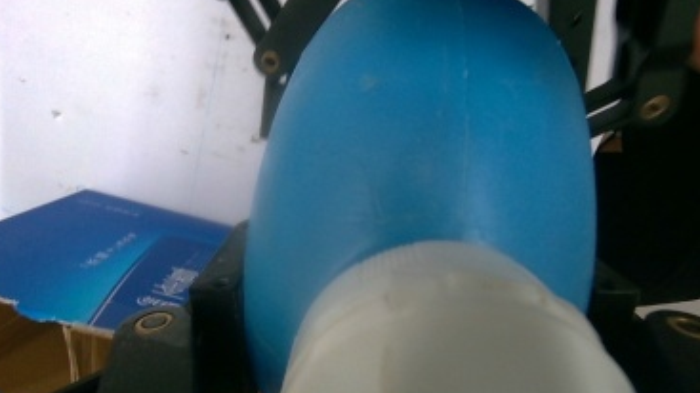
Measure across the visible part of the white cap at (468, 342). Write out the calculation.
True size ≈ 4.5 cm
Opposite edges: (296, 342), (599, 342)
Size in pixels = 599 - 296 = 303 px
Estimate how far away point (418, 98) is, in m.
0.08
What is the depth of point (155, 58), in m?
0.31
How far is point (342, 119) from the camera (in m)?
0.08
